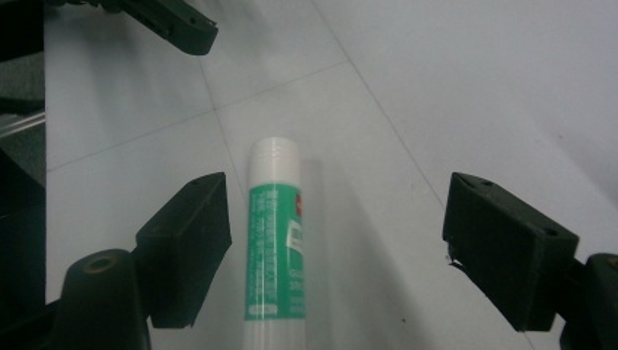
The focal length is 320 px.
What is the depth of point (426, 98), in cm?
18.7
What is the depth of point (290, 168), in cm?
14.8
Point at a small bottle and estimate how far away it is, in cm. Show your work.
Position in the image: (276, 276)
Edges: (248, 243), (300, 243)
Size in pixels = 300 − 248 = 52 px
True size ≈ 2.2 cm
Distance from the camera = focal length × true size ÷ size in pixels = 320 × 2.2 ÷ 52 = 13.5 cm
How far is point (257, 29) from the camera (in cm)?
22.2
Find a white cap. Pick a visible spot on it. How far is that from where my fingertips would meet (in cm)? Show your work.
Where the fingertips would meet: at (333, 193), depth ≈ 11.2 cm
White cap: at (276, 164), depth ≈ 14.6 cm
Forward = object depth − fingertip depth = 14.6 − 11.2 = 3.4 cm
Right of the fingertips ≈ -2.4 cm
Down from the fingertips ≈ -1.1 cm
Total distance = √(forward² + right² + down²) = √(3.4² + (-2.4)² + (-1.1)²) = 4.3 cm
